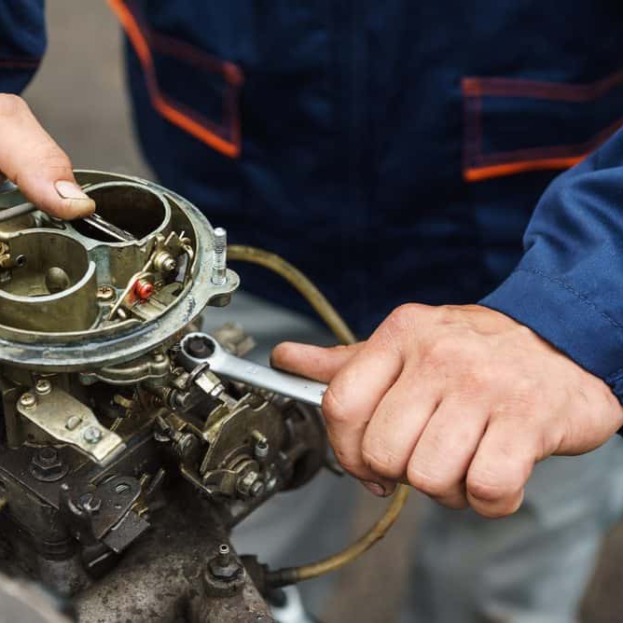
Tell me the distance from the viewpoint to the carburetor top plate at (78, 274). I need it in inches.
approx. 25.5 inches
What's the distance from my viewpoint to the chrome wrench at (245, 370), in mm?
approx. 669 millimeters
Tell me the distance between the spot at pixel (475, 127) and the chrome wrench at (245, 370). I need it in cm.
approx. 31.2 centimeters
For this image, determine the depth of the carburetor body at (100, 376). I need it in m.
approx. 0.630 meters
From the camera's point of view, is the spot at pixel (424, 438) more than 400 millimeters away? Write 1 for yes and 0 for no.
1
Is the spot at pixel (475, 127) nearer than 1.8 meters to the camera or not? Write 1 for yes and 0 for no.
1
